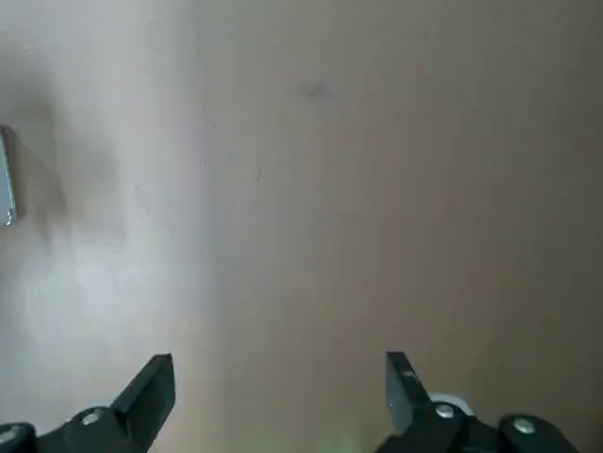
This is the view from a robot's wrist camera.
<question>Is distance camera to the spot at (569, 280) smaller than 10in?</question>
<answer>no</answer>
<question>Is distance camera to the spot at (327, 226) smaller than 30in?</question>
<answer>yes</answer>
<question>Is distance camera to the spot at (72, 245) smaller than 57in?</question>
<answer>yes</answer>
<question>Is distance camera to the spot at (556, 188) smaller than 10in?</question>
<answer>no</answer>
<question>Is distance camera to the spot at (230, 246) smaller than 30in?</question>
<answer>yes</answer>
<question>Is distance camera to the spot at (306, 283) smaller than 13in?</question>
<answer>no</answer>
